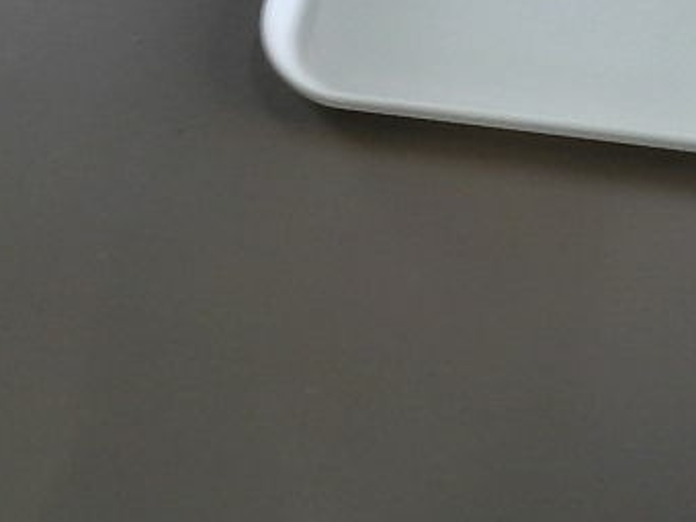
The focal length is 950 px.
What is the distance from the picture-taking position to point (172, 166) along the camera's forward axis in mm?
331

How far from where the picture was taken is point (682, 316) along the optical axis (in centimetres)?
27.9

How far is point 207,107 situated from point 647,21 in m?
0.15

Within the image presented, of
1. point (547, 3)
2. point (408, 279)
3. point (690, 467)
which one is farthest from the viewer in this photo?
point (547, 3)

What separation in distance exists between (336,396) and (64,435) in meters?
0.09

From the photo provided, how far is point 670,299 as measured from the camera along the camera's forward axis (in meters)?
0.28

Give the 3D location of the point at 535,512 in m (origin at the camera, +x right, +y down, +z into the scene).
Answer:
(0.054, 0.073, 0.269)

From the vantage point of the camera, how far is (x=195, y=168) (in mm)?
329

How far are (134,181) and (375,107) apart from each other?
3.45 inches

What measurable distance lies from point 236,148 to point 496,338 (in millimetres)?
112

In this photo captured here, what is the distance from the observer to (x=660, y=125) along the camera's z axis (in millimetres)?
299

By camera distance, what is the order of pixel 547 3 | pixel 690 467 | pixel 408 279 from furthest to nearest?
pixel 547 3 > pixel 408 279 > pixel 690 467

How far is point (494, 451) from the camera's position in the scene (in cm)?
27.7

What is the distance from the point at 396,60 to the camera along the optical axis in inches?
12.86

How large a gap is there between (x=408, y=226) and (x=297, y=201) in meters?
0.04

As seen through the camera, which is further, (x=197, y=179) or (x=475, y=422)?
(x=197, y=179)

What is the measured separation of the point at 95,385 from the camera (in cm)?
30.9

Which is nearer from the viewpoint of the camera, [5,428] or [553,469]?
[553,469]

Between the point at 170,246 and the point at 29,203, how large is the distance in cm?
5.6

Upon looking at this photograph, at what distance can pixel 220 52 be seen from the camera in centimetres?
34.3

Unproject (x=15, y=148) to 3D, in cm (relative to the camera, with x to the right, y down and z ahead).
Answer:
(-11.8, -4.0, 34.6)

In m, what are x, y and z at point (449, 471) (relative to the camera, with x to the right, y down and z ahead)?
(0.030, 0.062, 0.278)

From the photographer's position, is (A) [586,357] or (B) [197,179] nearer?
(A) [586,357]
